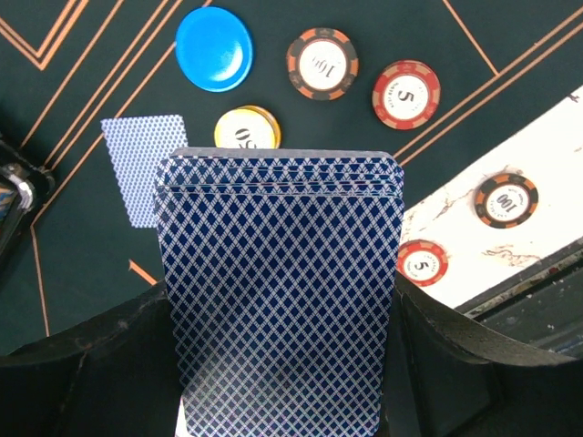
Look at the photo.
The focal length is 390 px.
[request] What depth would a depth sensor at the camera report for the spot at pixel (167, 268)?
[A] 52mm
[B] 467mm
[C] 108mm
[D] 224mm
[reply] [C] 108mm
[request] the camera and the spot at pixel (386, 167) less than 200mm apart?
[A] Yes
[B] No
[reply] [A] Yes
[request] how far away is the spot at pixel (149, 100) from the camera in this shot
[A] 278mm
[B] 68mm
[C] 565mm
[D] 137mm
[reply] [A] 278mm
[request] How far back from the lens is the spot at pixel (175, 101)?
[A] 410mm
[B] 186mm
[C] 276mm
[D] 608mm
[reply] [C] 276mm
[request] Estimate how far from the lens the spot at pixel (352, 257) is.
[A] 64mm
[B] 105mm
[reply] [B] 105mm
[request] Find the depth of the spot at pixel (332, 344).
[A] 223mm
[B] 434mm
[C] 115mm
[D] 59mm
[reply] [C] 115mm
